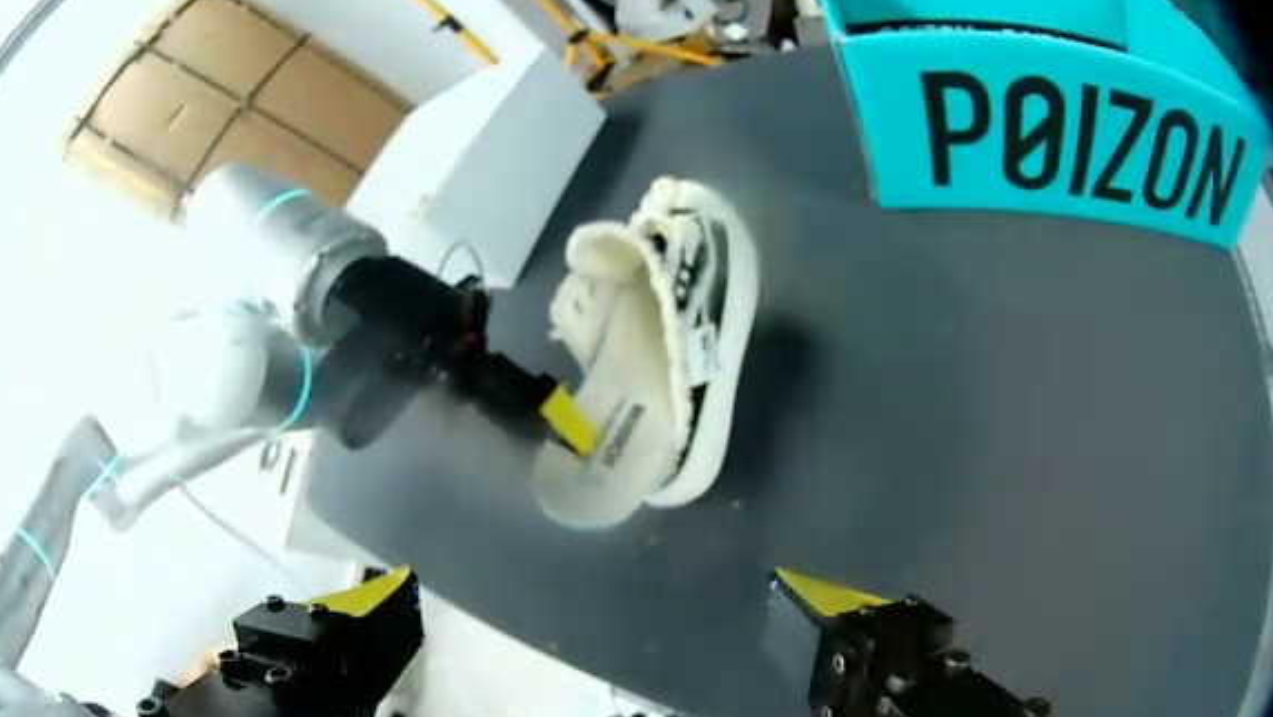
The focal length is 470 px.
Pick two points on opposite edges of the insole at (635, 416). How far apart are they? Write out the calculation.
True span: about 6.6 cm
Edge pixels: (581, 389), (674, 436)
Apparent span = sqrt((674 - 581)^2 + (436 - 389)^2) = 104 px
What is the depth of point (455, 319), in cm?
25.1
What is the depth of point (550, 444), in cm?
27.8
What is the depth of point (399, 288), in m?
0.256
